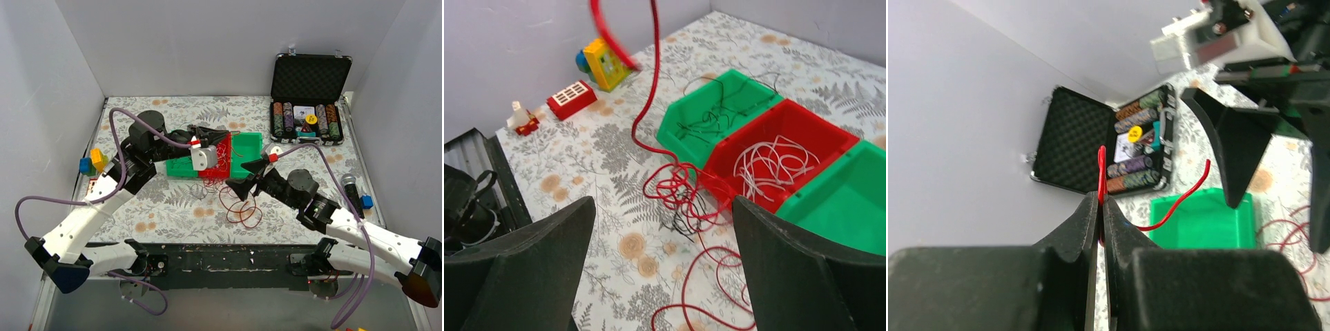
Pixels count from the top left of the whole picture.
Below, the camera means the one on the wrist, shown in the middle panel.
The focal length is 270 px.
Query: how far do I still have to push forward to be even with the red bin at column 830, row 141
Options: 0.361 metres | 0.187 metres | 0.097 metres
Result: 0.187 metres
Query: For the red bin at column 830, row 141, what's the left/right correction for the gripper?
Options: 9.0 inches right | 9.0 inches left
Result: 9.0 inches right
